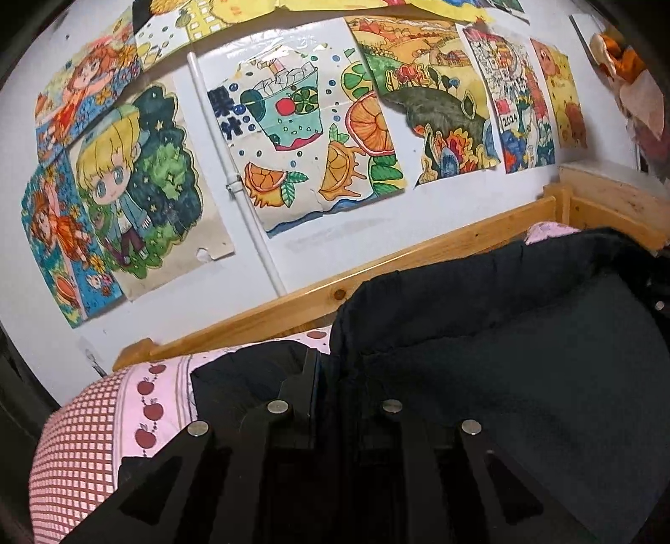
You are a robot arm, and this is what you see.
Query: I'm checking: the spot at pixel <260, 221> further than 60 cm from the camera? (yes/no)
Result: No
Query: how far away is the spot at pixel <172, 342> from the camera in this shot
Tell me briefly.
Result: 39.7 cm or so.
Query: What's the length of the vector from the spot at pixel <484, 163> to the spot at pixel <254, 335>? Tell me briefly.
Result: The distance is about 55.3 cm.
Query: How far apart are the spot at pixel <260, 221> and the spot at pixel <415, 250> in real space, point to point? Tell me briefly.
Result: Roughly 25.4 cm in a straight line.
